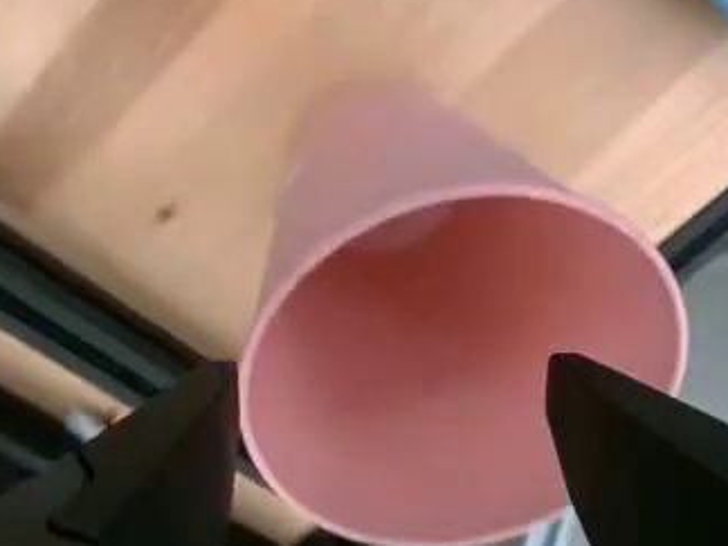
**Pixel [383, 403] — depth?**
Approximately 198 mm

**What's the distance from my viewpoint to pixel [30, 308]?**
Approximately 233 mm

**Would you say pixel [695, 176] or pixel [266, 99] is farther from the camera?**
Pixel [695, 176]

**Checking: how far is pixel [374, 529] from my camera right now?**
Approximately 160 mm

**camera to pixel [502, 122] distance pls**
Approximately 235 mm

